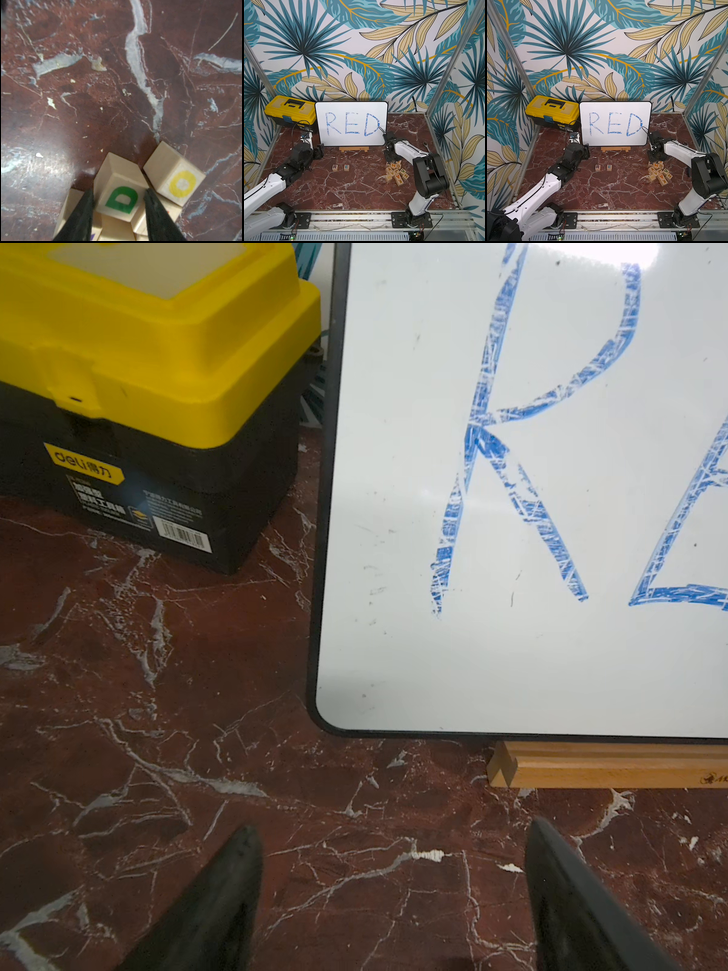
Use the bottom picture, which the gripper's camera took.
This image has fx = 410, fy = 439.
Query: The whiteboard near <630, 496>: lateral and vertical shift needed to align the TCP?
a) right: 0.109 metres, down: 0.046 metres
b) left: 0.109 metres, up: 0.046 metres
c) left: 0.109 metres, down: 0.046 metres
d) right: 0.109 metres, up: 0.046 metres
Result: d)
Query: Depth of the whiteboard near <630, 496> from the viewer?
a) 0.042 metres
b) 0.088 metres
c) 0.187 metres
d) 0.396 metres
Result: c)
